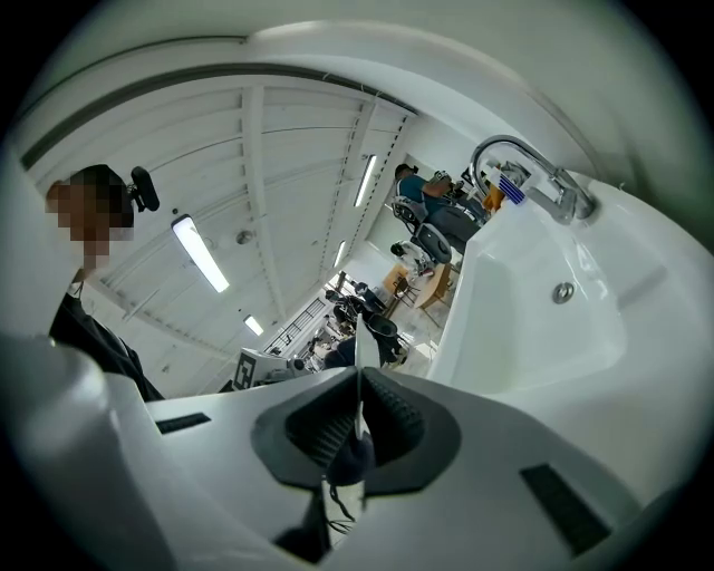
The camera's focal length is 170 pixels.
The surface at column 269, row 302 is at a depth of 13.0 feet.
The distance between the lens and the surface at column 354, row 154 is 8.8 feet.
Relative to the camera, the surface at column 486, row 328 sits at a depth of 1.3 feet.
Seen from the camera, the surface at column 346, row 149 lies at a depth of 8.5 feet.
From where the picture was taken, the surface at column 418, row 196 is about 5.1 feet away.
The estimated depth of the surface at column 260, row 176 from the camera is 5.0 feet.
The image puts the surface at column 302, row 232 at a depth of 11.1 feet.
